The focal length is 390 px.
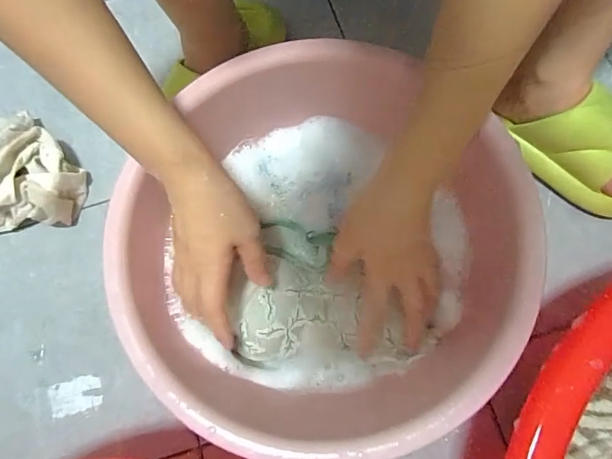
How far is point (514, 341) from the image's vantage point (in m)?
0.281

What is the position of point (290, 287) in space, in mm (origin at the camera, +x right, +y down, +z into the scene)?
(-15, 57, 384)

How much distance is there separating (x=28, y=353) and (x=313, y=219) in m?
0.354

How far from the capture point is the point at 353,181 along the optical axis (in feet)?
1.349

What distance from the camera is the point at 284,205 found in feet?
1.377

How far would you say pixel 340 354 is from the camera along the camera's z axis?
0.384m

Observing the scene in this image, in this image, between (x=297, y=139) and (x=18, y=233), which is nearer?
(x=297, y=139)

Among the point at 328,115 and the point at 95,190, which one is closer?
the point at 328,115

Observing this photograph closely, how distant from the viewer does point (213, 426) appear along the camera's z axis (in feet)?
0.912

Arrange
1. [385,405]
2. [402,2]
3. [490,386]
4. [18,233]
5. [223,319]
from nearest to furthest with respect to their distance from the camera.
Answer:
1. [490,386]
2. [223,319]
3. [385,405]
4. [18,233]
5. [402,2]

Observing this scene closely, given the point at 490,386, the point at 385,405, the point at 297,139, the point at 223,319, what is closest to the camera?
the point at 490,386

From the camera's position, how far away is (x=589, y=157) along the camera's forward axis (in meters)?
0.408

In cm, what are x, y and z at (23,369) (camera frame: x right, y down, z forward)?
(-31.2, 15.6, 43.5)

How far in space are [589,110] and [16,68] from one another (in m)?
0.710

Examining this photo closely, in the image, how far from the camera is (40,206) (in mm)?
438

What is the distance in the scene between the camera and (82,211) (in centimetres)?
47.9

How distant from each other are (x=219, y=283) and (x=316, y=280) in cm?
12.0

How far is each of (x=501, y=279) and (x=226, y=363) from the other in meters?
0.245

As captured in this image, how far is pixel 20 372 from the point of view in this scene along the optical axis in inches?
17.08

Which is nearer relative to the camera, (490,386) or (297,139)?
(490,386)

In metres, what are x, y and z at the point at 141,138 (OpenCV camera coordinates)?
(-0.115, -0.064, 0.277)

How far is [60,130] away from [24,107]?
6.6 centimetres

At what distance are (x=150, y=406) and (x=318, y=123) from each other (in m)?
0.364
